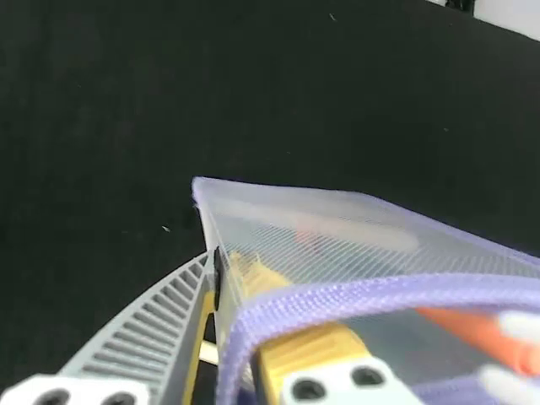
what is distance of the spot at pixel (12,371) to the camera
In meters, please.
0.259 meters.
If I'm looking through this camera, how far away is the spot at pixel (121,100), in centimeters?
30.8 centimeters.
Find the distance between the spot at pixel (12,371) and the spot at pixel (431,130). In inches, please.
15.1 inches.
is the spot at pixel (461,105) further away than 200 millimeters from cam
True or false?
True.
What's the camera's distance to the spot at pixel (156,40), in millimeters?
323 millimeters.
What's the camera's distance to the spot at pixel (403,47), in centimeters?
36.0 centimeters.
